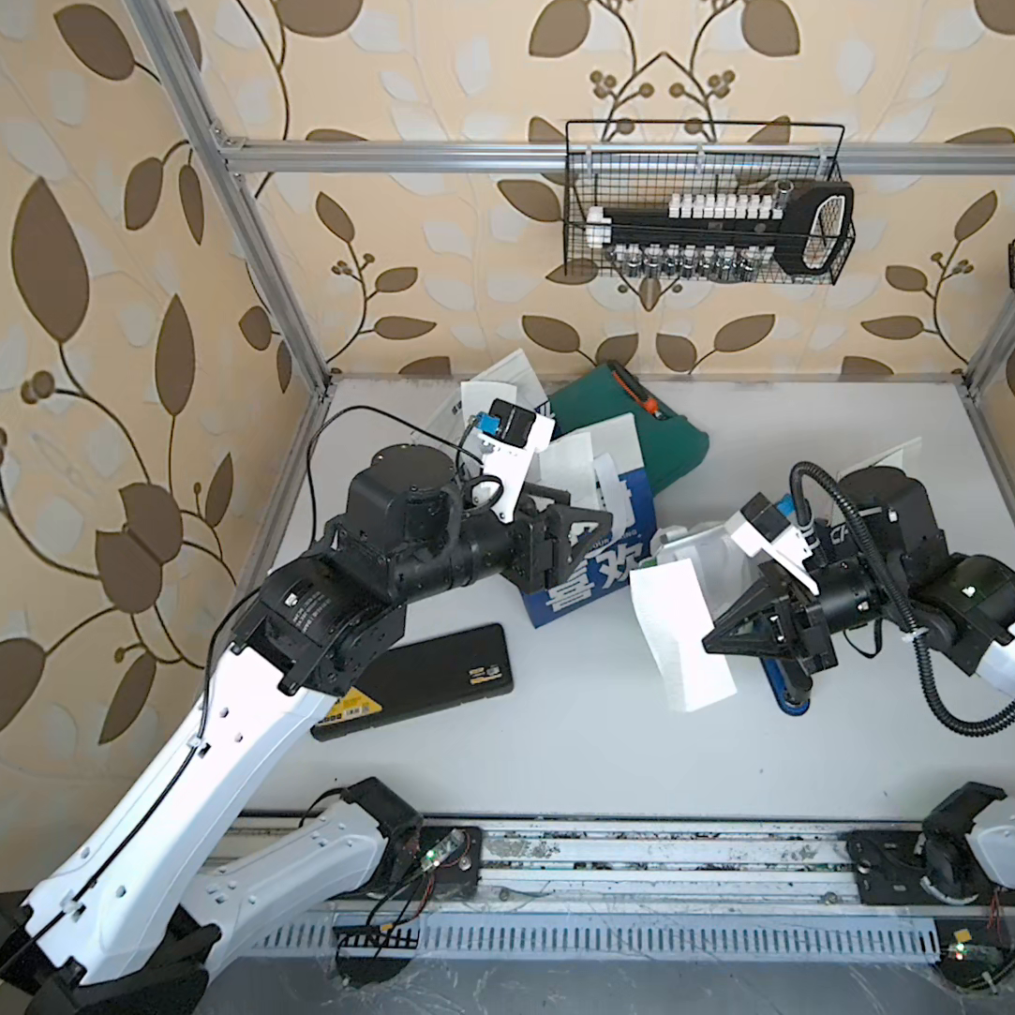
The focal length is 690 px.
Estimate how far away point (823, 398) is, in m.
1.20
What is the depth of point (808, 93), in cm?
88.5
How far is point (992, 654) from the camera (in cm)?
50.7
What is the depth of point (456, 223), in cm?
103.1
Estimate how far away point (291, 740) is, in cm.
43.5
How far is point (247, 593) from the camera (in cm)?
102.0
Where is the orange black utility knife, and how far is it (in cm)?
(619, 371), 110.2 cm
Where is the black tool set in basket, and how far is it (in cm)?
(806, 226), 85.6 cm
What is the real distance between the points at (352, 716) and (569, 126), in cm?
78.2
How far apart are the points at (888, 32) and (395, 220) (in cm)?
70.1
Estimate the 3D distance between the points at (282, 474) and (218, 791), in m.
0.84
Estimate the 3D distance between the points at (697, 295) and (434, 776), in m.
0.80
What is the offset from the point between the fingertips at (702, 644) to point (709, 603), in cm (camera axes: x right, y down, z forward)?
0.5, -3.9, -0.8
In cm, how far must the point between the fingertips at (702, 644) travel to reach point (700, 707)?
6.2
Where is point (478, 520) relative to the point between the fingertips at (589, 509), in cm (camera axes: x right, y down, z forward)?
-8.5, 0.1, -9.2
